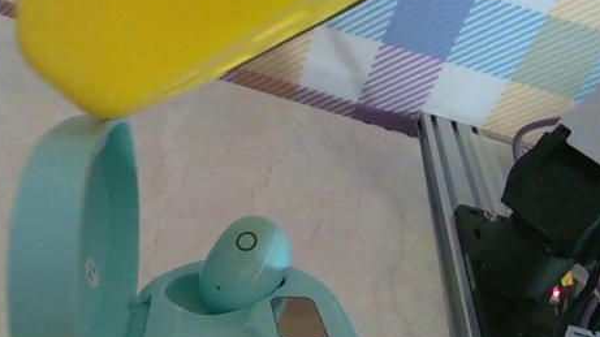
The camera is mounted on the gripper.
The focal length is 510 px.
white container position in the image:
Not found
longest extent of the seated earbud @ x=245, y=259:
2.0 centimeters
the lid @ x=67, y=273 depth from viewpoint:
5.8 centimeters
